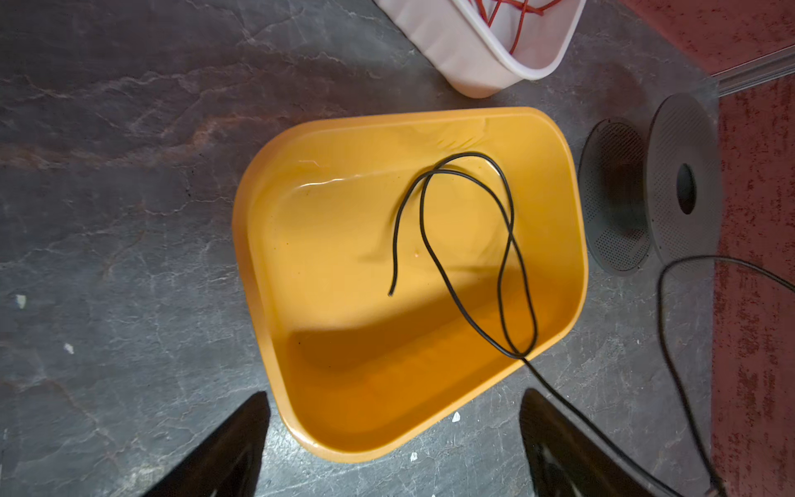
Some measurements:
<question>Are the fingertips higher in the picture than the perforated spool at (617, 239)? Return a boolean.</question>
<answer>false</answer>
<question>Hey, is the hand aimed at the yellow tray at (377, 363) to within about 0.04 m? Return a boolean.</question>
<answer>false</answer>
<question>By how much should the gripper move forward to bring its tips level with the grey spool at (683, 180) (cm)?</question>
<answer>26.6 cm</answer>
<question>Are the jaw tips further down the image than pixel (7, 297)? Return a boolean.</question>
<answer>true</answer>
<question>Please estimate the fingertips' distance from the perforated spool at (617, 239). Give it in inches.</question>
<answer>16.1 in</answer>
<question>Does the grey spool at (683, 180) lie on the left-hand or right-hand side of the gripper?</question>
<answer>right</answer>
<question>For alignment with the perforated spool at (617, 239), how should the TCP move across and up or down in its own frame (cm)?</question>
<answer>right: 30.0 cm, down: 7.0 cm</answer>
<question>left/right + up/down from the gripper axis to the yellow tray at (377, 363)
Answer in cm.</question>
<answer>left: 1.1 cm, down: 7.9 cm</answer>
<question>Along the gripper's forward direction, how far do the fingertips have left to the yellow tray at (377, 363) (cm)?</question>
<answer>9.0 cm</answer>
